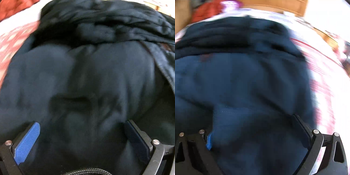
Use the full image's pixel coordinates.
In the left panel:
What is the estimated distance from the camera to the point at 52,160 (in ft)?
0.236

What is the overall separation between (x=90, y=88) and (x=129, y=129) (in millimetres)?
72

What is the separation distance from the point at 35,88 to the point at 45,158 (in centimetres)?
9.8

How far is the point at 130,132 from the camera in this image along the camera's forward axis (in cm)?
8.2

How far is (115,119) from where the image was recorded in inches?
3.81

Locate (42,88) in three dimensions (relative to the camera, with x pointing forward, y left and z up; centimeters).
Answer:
(10.5, 6.2, -0.1)

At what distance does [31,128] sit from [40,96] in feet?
0.150

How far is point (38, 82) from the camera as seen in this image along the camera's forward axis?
10.6cm

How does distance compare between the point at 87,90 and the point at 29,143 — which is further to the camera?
the point at 87,90

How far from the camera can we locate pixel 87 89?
110 millimetres

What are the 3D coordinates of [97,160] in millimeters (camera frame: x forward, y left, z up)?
(74, -14, -85)

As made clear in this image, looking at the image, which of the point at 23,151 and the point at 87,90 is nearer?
the point at 23,151

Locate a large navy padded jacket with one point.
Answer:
(89, 80)

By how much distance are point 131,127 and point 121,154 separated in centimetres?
3.8

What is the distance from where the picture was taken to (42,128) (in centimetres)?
9.2

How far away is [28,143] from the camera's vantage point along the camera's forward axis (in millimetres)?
58

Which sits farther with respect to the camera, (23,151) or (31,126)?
(31,126)

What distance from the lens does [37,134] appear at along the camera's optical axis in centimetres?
8.1
